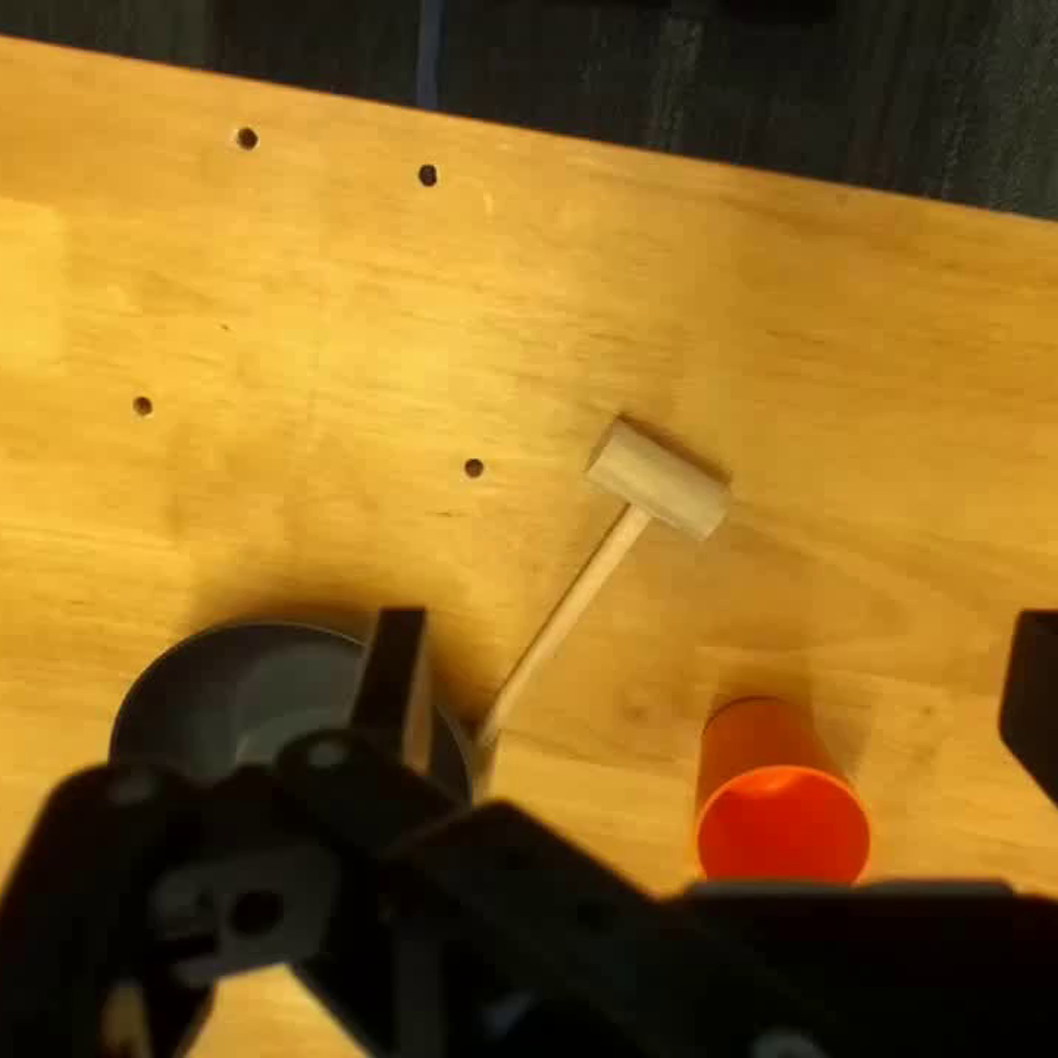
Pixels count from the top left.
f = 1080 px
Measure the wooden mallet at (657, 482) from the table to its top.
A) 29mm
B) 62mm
A) 29mm
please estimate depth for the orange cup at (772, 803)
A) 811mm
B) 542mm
B) 542mm
